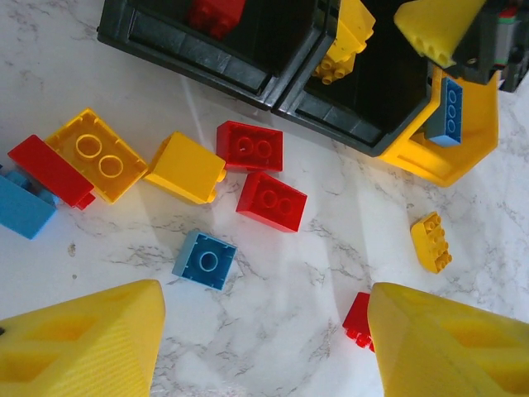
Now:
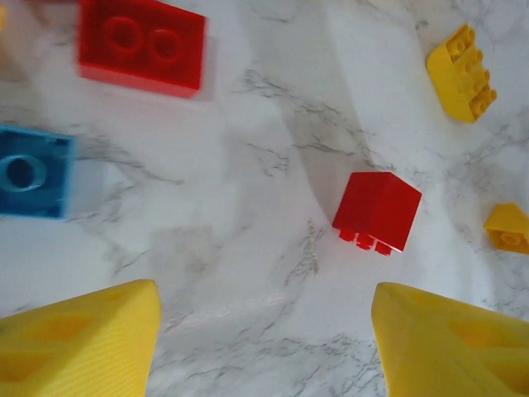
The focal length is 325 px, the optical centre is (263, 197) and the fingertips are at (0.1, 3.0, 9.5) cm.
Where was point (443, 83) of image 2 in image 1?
[420, 244]
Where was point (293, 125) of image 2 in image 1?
[331, 255]
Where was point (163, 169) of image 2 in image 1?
[259, 269]
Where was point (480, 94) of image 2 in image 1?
[442, 256]
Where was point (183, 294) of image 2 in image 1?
[251, 352]
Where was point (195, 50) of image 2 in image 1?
[298, 211]
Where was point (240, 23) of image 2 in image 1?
[314, 193]
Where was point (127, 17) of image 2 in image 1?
[272, 191]
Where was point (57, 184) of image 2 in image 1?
[221, 270]
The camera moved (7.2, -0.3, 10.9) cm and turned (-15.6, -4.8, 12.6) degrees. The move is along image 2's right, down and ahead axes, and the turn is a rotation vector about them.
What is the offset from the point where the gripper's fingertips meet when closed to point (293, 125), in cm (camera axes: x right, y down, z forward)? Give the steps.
Same point in image 1: (331, 255)
Lens distortion: small
Corrected for the turn = (331, 255) rotated by (15.6, 4.8, -12.6) degrees = (361, 147)
Parallax in x = 361 - 293 = 68 px
Pixels from centre = 361 - 263 = 98 px
Depth = (focal length * move right - pixels from centre * move ahead) / parallax = (325 * 7.2 - 98 * 10.9) / 68 = (2340 - 1068.2) / 68 = 1271.8 / 68 = 18.7 cm
Right of the camera = (x - centre x) * depth / focal length = (293 - 263) * 18.7 / 325 = 1.7 cm
Down from the camera = (y - centre y) * depth / focal length = (125 - 197) * 18.7 / 325 = -4.1 cm
From the fingertips = (right, down, depth) - fingertips = (1.7, -4.1, 18.7) - (0.1, 3.0, 9.5) = (1.6, -7.1, 9.2) cm
Between the fingers? no
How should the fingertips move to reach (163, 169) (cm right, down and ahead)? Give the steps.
Same point in image 1: (259, 269)
Lens distortion: small
Corrected for the turn = (259, 269) rotated by (15.6, 4.8, -12.6) degrees = (292, 176)
Parallax in x = 292 - 163 = 129 px
Pixels from centre = 292 - 263 = 29 px
Depth = (focal length * move right - pixels from centre * move ahead) / parallax = (325 * 7.2 - 29 * 10.9) / 129 = (2340 - 316.1) / 129 = 2023.9 / 129 = 15.7 cm
Right of the camera = (x - centre x) * depth / focal length = (163 - 263) * 15.7 / 325 = -4.8 cm
Down from the camera = (y - centre y) * depth / focal length = (169 - 197) * 15.7 / 325 = -1.4 cm
From the fingertips = (right, down, depth) - fingertips = (-4.8, -1.4, 15.7) - (0.1, 3.0, 9.5) = (-4.9, -4.4, 6.2) cm
Between the fingers? no
